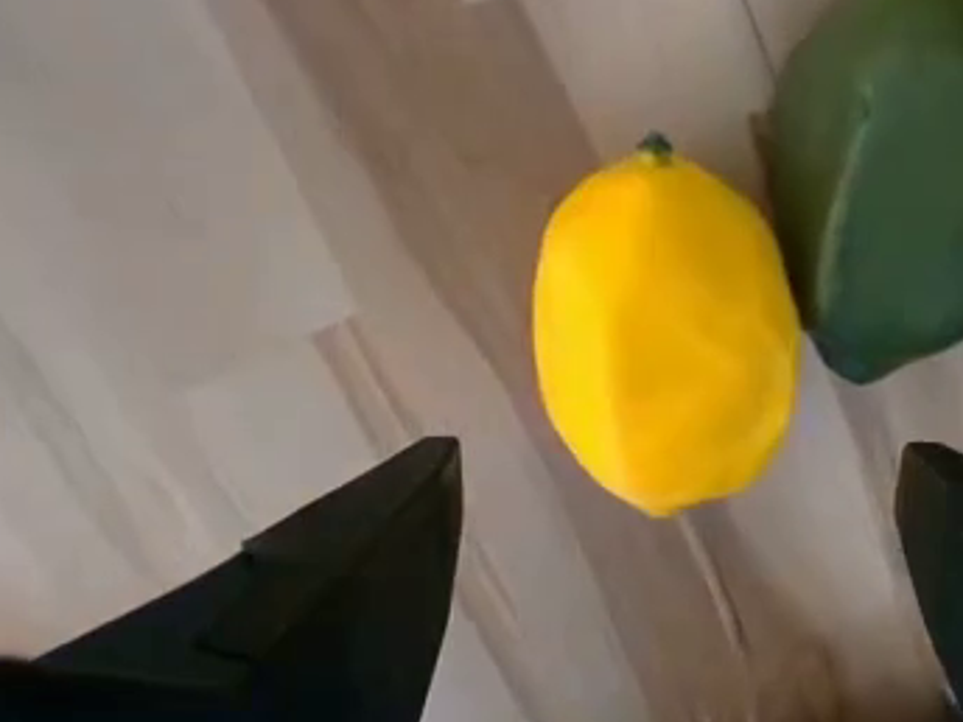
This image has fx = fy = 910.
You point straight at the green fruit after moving 3.8 centimetres to the right and 3.1 centimetres up.
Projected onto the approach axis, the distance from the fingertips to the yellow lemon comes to 4.6 centimetres.
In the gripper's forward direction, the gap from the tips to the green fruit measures 5.4 centimetres.
